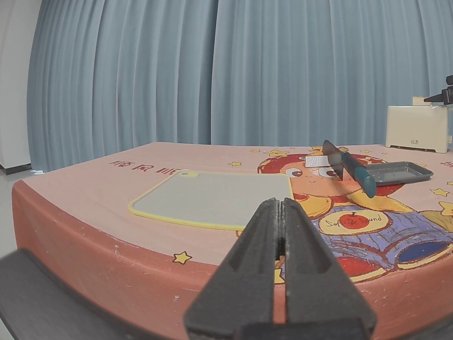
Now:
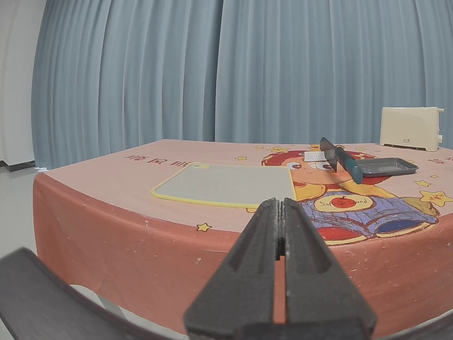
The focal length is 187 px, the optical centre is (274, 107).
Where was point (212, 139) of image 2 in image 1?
[207, 141]
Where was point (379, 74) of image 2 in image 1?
[382, 72]
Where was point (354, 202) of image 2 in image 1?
[366, 221]
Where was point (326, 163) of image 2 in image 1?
[330, 168]
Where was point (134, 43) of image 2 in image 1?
[128, 41]
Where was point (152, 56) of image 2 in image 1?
[146, 55]
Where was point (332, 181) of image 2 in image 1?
[338, 192]
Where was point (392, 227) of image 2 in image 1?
[415, 254]
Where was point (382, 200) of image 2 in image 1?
[399, 216]
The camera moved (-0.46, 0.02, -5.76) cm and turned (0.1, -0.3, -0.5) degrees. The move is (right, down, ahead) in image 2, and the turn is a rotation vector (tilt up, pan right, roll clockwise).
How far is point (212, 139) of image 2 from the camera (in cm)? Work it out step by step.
Match in image 1: (207, 141)
Lens distortion: small
Corrected for the turn = (207, 141) rotated by (-0.1, 0.3, 0.5) degrees = (208, 141)
Shift in x = 208 - 212 = -4 px, too small to triangulate
Depth by eye ≈ 126.2 cm
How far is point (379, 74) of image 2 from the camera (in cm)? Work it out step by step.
Match in image 1: (382, 72)
Lens distortion: too large to triangulate
Depth by eye ≈ 126.5 cm
